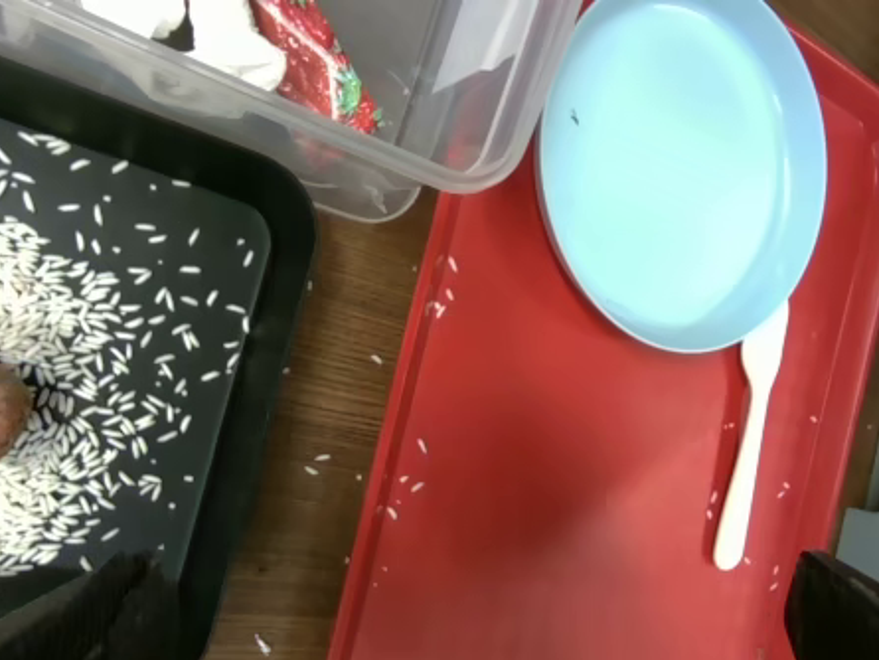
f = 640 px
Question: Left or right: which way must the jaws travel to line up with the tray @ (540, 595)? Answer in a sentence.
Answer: The tray @ (540, 595) is positioned to the gripper's right.

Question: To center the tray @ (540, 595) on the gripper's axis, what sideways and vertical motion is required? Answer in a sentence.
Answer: In the gripper frame, pointing the fingers straight at the tray @ (540, 595) calls for a shift of 3.0 cm right and 17.4 cm down.

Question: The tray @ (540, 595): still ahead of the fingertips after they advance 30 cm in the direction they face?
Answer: No

